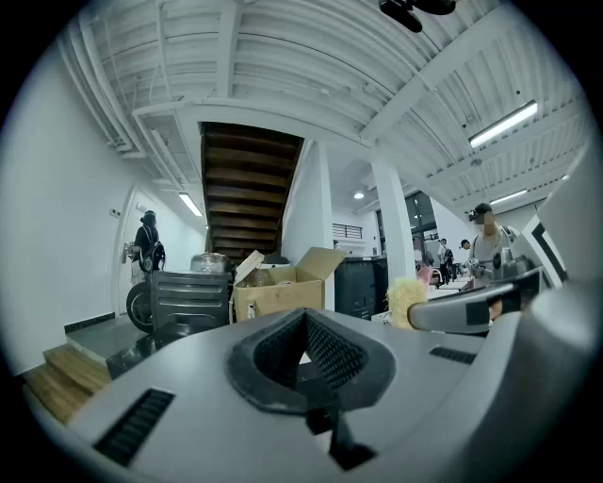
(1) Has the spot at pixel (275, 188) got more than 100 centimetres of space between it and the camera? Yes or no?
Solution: yes
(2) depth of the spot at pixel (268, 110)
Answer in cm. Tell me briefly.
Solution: The camera sees the spot at pixel (268, 110) at a depth of 107.6 centimetres.
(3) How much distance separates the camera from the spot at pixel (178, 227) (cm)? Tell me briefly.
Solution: The depth of the spot at pixel (178, 227) is 281.5 centimetres.
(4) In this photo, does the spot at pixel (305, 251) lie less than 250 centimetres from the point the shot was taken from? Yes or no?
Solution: yes
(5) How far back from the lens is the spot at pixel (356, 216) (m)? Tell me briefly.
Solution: The spot at pixel (356, 216) sits 4.655 metres from the camera.
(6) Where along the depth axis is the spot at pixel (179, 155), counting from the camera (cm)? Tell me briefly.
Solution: From the viewpoint of this photo, the spot at pixel (179, 155) is 160.3 centimetres away.
